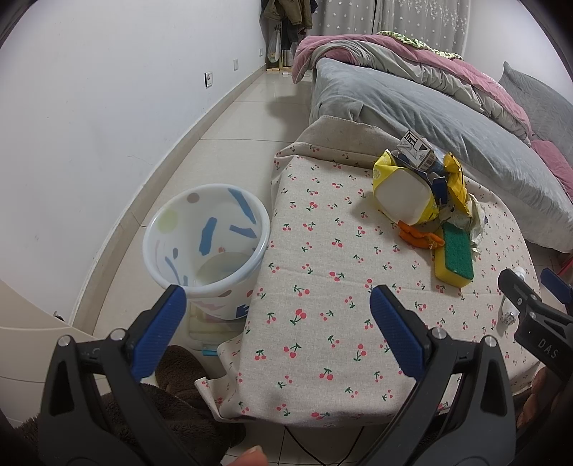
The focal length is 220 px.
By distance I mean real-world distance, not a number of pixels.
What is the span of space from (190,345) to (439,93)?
129.7 cm

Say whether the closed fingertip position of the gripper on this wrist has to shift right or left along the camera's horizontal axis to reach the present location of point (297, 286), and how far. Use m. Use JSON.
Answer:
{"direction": "right", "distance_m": 0.022}

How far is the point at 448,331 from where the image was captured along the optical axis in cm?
18.5

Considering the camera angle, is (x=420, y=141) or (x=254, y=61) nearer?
(x=420, y=141)

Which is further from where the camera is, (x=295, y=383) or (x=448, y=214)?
(x=448, y=214)

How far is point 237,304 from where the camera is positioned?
320 mm

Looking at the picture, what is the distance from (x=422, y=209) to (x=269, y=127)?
1023 millimetres

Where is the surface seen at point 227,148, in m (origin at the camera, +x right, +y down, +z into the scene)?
(-0.231, -0.363, 0.965)

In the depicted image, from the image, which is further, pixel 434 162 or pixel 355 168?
pixel 355 168

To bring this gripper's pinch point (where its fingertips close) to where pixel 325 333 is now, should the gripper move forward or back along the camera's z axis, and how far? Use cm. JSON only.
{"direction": "forward", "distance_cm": 6.8}

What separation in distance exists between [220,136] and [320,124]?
84.1 centimetres

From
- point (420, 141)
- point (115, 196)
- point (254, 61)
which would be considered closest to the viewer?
point (420, 141)

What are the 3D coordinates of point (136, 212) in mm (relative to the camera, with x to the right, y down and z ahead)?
(-483, -48, 644)

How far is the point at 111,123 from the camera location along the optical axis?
46.1cm

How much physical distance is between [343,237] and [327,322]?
0.111 meters

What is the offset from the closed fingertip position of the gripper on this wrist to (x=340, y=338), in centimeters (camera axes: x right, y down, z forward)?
(6.3, 7.8, 6.4)

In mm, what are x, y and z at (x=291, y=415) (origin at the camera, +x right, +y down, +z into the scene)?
(13, 172, 145)

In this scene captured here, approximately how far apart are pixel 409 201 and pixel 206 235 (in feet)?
1.167

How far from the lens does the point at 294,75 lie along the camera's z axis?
3.374 ft

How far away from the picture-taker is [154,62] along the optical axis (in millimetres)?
541

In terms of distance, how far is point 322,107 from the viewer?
344mm

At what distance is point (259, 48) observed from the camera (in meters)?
1.756

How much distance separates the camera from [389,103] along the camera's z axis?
1.028ft

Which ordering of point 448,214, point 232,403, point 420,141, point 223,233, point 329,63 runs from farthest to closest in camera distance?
point 329,63 → point 223,233 → point 448,214 → point 420,141 → point 232,403

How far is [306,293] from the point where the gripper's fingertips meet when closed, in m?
0.106

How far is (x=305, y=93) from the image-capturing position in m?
1.534

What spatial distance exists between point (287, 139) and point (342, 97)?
735mm
